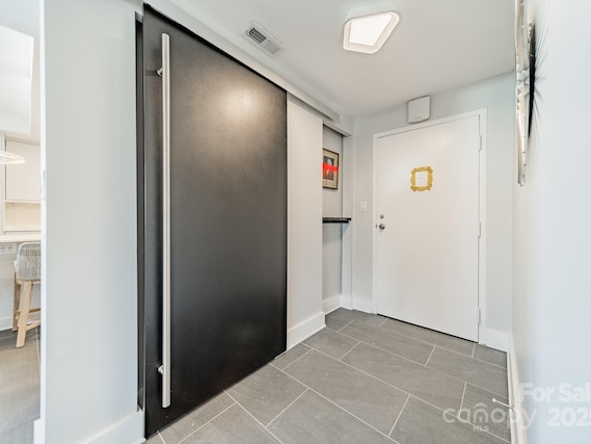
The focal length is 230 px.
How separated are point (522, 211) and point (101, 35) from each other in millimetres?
2272

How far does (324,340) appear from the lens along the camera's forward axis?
6.91 feet

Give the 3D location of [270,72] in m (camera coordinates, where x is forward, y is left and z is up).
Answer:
(1.78, 0.20, 1.17)

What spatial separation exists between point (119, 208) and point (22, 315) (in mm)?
1927

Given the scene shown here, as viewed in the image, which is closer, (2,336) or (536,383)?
(536,383)

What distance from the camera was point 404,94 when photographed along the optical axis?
2270 mm

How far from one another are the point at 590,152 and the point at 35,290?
13.1ft

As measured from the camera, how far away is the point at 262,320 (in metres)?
1.72

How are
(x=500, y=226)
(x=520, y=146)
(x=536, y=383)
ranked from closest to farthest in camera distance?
1. (x=536, y=383)
2. (x=520, y=146)
3. (x=500, y=226)

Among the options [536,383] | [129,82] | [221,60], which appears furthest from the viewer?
[221,60]

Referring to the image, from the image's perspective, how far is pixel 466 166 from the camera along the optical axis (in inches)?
84.4

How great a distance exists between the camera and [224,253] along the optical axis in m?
1.47

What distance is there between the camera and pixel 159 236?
3.76 feet

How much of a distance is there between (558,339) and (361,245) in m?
2.31

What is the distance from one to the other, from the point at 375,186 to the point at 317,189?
831 millimetres

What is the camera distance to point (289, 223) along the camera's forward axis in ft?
6.54

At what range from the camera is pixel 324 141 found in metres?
2.65

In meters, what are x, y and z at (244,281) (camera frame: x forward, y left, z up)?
(1.59, 0.36, -0.42)

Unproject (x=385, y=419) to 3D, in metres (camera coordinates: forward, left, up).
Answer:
(1.29, -0.51, -1.11)

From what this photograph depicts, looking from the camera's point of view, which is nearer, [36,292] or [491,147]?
[491,147]

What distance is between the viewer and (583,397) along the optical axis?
36 centimetres

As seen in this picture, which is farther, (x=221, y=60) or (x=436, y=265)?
(x=436, y=265)

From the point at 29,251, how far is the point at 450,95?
4.12 meters
